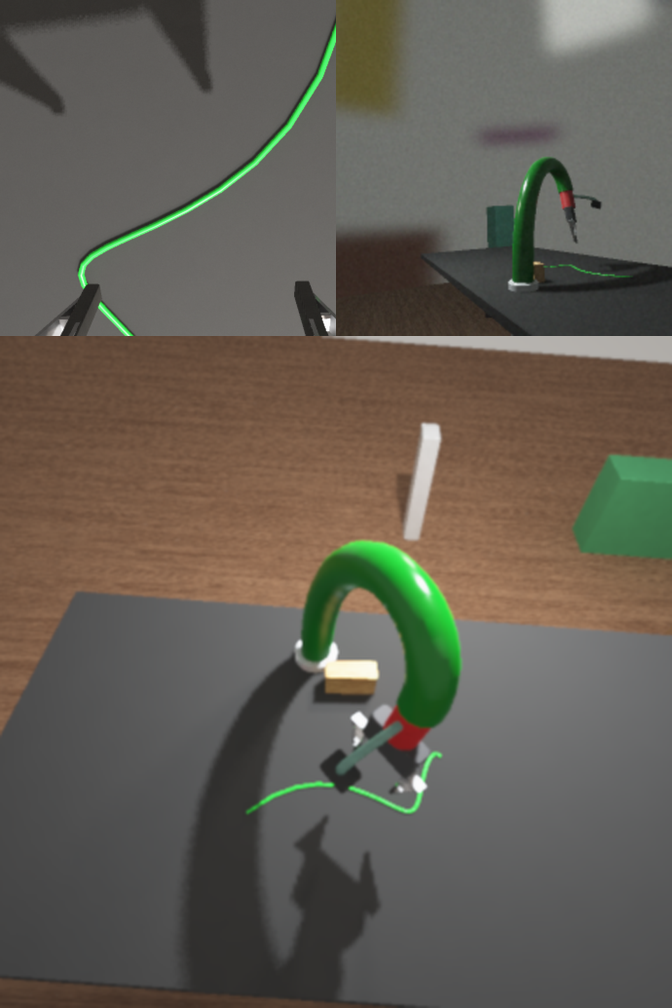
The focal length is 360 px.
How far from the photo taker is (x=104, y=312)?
26.8 cm

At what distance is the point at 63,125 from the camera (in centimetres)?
23.7

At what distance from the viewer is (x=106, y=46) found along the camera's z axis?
226 millimetres

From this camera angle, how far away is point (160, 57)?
22.8 centimetres

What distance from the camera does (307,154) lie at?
0.805 ft
